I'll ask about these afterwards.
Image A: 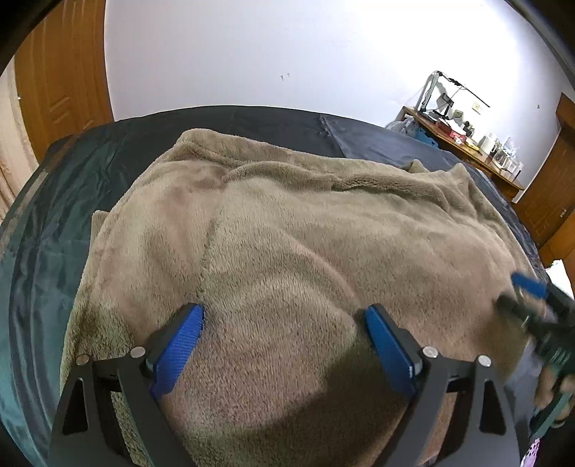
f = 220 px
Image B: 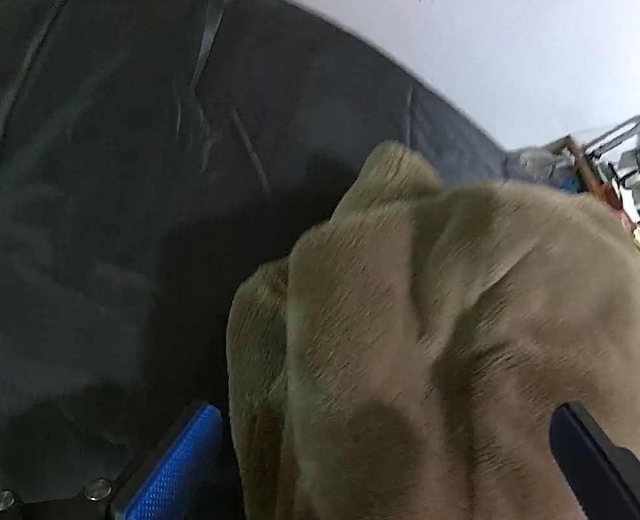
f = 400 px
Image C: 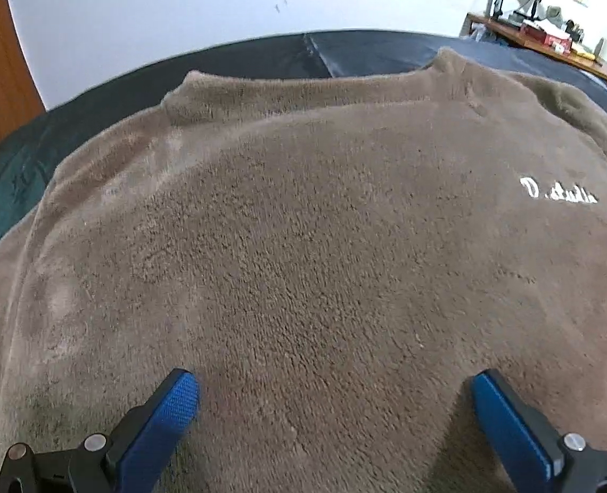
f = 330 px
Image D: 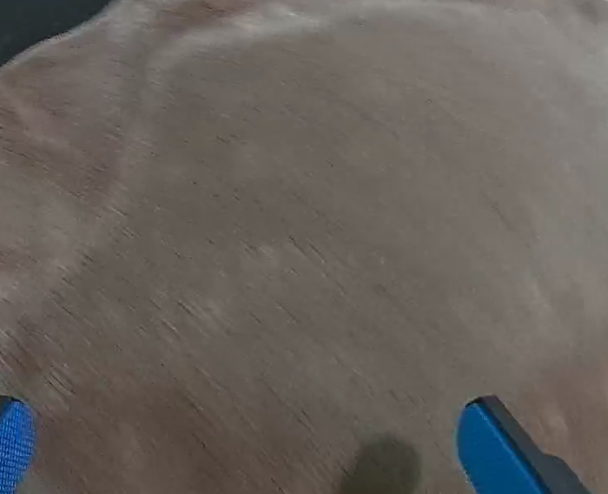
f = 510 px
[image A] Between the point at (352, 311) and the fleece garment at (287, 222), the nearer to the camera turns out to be the point at (352, 311).
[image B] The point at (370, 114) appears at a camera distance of 10 inches.
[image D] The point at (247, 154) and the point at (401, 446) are 4 inches apart.
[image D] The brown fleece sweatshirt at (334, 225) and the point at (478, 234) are 2 inches apart.
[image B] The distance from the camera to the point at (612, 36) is 43 inches.
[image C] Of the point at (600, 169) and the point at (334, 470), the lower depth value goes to the point at (334, 470).
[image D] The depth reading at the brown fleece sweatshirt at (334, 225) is 6 inches.
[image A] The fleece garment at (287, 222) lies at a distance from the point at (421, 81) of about 75 inches.
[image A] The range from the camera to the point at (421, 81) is 43 inches.
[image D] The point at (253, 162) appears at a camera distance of 7 inches.
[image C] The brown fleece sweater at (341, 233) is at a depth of 5 inches.
